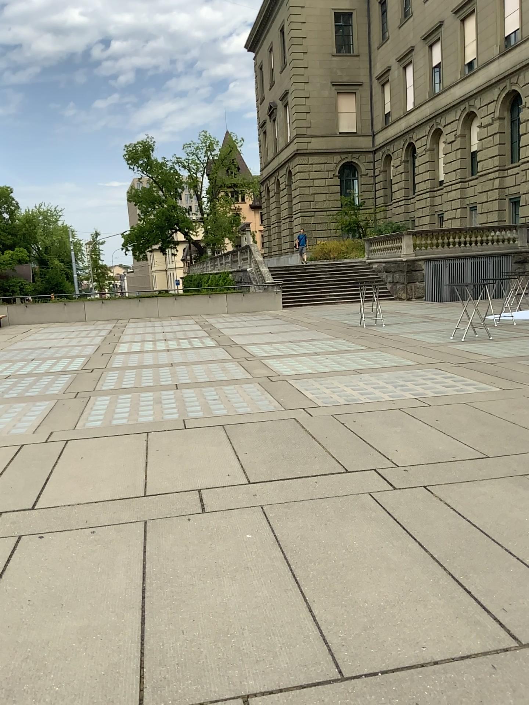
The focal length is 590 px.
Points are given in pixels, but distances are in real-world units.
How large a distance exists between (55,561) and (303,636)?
1499 millimetres

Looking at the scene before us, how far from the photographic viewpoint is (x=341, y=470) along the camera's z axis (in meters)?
4.39

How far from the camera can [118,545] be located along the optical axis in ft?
11.0

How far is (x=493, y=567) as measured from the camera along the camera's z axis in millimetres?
2928

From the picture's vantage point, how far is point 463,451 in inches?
184

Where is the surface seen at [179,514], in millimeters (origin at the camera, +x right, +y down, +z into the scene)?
(-550, 1046, 3727)

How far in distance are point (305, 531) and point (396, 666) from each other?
1222 millimetres

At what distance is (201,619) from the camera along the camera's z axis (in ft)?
8.50

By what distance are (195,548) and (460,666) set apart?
5.05 ft

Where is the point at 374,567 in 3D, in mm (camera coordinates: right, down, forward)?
(553, 1100, 2973)

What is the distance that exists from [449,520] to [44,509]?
2583 millimetres

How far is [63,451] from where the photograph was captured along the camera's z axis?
16.3ft

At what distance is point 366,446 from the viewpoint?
4.94 metres

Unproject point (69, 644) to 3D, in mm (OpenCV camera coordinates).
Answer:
(-823, 1230, 2453)

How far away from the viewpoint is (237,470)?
4.48 m

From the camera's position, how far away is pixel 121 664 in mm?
2316
